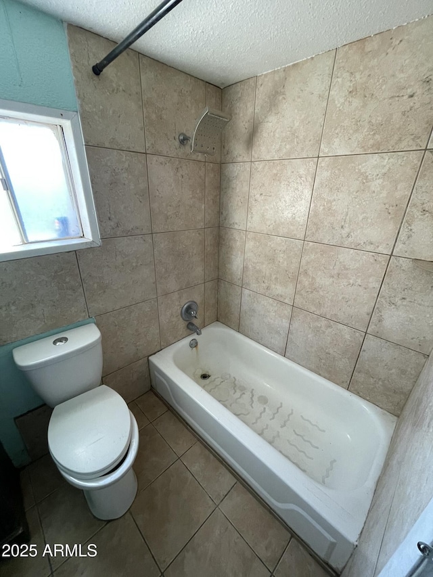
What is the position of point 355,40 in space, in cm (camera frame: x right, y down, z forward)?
(60, -107, 101)

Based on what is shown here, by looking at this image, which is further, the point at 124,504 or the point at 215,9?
the point at 124,504

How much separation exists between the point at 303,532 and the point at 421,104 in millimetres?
1858

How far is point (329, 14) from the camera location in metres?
0.86

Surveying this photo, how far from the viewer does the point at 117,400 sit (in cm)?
121

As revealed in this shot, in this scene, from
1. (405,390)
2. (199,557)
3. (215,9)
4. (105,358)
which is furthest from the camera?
(105,358)

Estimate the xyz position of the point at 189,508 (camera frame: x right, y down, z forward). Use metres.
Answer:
(-0.14, 1.10, 1.16)

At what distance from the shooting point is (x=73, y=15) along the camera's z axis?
890 millimetres

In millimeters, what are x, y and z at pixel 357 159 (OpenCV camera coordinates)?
(669, -613, 1103)

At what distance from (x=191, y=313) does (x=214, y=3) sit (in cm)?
159

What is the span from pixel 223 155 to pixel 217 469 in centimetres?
199

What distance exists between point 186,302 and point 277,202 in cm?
95

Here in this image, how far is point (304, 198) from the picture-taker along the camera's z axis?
1.32 m

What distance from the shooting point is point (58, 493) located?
1210 millimetres

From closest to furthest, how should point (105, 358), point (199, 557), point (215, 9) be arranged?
point (215, 9) < point (199, 557) < point (105, 358)

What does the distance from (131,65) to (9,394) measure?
5.61 ft

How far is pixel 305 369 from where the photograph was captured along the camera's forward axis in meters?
1.59

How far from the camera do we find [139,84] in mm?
1165

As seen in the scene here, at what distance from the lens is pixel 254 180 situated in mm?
1513

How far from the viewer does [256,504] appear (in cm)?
118

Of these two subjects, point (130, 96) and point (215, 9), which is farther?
point (130, 96)

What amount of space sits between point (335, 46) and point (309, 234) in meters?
0.83
